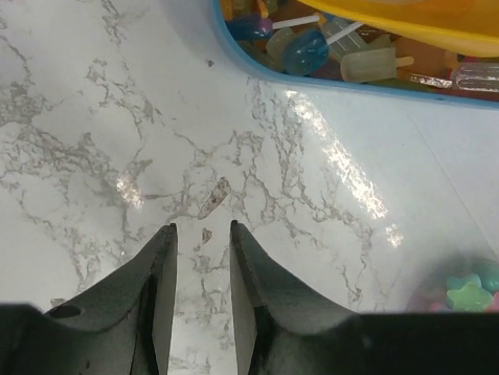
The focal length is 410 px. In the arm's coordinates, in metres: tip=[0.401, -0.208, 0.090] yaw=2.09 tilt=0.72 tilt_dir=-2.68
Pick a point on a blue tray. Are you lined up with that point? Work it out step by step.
Blue tray: pixel (246, 63)
Going straight down, the gripper lands at: (197, 195)
Gap right in the image ≈ 0.021 m
Gap up in the image ≈ 0.064 m
Image right, in the arm's axes = (cos(yaw), sin(yaw)) = (cos(2.09), sin(2.09)) = (-0.496, 0.868)
Image up, in the arm's axes = (-sin(yaw), cos(yaw)) = (-0.868, -0.496)
Move = gap right × image right + gap up × image up = 0.021 × (-0.496, 0.868) + 0.064 × (-0.868, -0.496) = (-0.066, -0.014) m
New position = tip + move = (0.401, -0.208) + (-0.066, -0.014) = (0.335, -0.222) m
Length of the move = √((-0.066)² + (-0.014)²) = 0.067 m
Lined up (within 0.02 m)? 0.067 ≥ 0.02, so no
